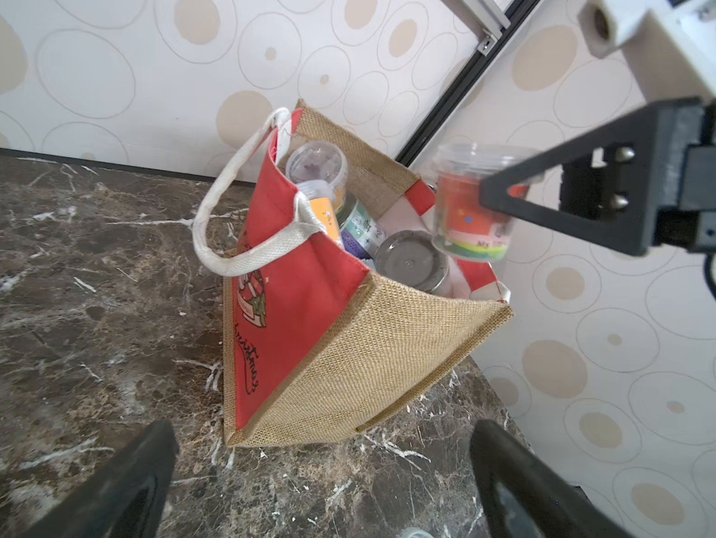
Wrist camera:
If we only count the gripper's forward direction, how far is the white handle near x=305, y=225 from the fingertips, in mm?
131 mm.
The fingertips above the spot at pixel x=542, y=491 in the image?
Yes.
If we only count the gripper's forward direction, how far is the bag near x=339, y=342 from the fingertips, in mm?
108 mm.
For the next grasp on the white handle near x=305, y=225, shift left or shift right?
Left.
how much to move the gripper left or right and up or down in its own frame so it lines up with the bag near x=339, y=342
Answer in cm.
Right by 1.2 cm; down by 5.6 cm.
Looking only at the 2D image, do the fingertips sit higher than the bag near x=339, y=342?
No.
